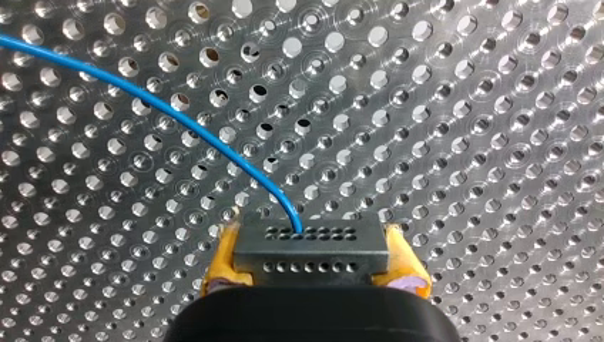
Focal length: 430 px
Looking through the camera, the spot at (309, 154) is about 23.1 centimeters away.
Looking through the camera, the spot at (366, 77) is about 21.0 centimeters away.
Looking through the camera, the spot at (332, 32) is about 20.0 centimeters away.
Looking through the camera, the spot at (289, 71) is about 20.9 centimeters away.
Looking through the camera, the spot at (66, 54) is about 20.6 centimeters away.
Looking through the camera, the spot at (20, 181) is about 24.2 centimeters away.
